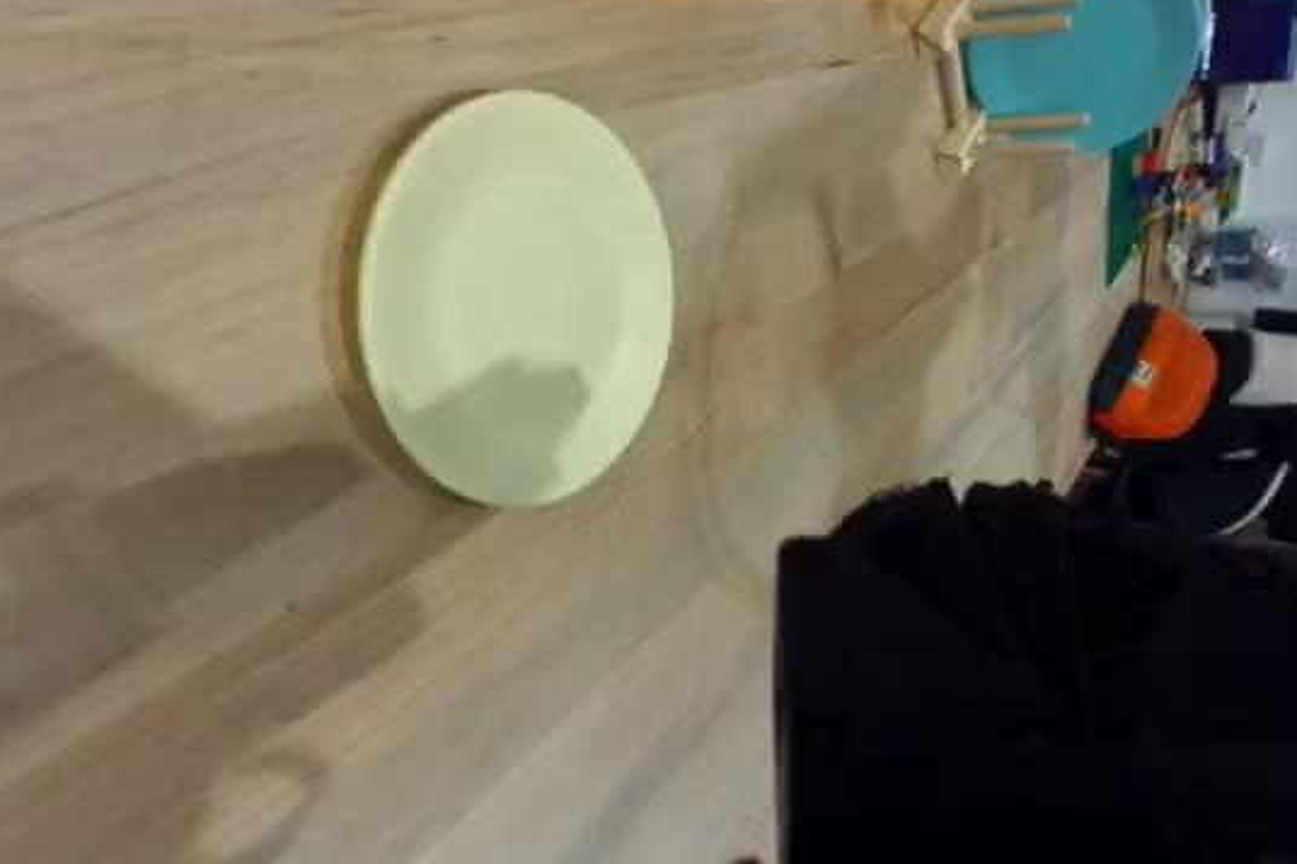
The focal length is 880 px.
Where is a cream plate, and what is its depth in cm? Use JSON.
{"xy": [514, 291], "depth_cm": 24.6}
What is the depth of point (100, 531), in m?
0.17
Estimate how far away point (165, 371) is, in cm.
17.8
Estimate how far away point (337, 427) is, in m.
0.21
